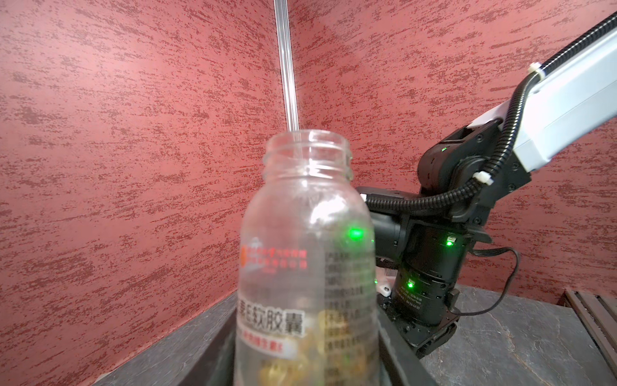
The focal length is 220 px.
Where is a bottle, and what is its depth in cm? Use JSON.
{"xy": [307, 304], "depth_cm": 5.9}
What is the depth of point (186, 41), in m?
0.52
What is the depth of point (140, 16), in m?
0.45
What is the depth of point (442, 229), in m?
0.21
